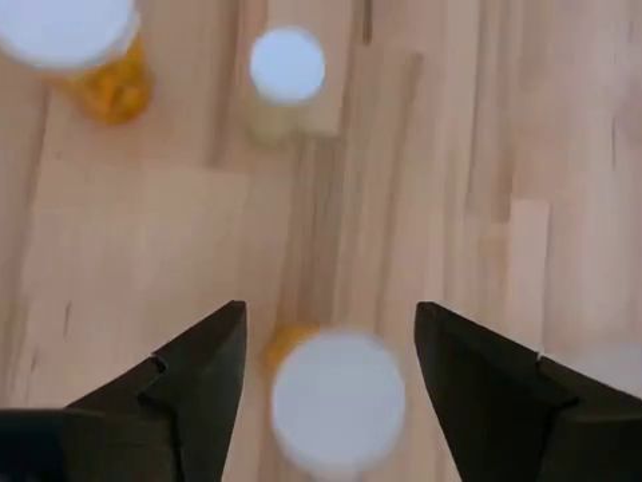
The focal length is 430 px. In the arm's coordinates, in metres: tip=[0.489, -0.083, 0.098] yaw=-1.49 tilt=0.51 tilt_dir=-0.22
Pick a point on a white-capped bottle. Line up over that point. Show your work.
White-capped bottle: at (337, 403)
Where the gripper would land: (284, 309)
Gap right in the image: about 0.009 m
Gap up in the image: about -0.029 m
Image right, in the arm's axes = (cos(yaw), sin(yaw)) = (cos(-1.49), sin(-1.49)) = (0.081, -0.997)
Image up, in the arm's axes = (-sin(yaw), cos(yaw)) = (0.997, 0.081)
Move = gap right * image right + gap up * image up = 0.009 * (0.081, -0.997) + (-0.029) * (0.997, 0.081) = (-0.028, -0.011) m
Target = tip + move = (0.489, -0.083) + (-0.028, -0.011) = (0.461, -0.094) m
Length of the move = sqrt((-0.028)^2 + (-0.011)^2) = 0.030 m
Lined up before moving (within 0.02 m)? 0.030 >= 0.02, so no
